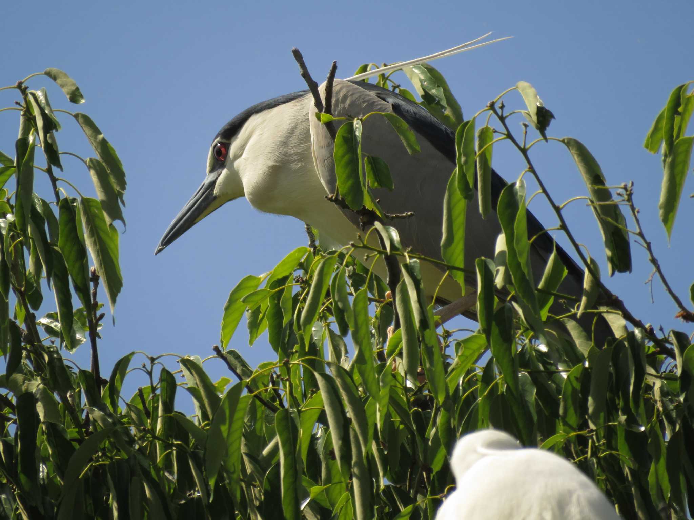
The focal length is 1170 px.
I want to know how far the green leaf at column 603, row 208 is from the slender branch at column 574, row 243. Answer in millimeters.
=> Looks like 32 millimeters.
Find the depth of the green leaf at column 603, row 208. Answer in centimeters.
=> I'd estimate 81.3 centimeters.
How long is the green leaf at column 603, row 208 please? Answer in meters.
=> Around 0.100 meters long.
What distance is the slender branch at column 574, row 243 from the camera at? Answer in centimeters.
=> Close to 81.4 centimeters.
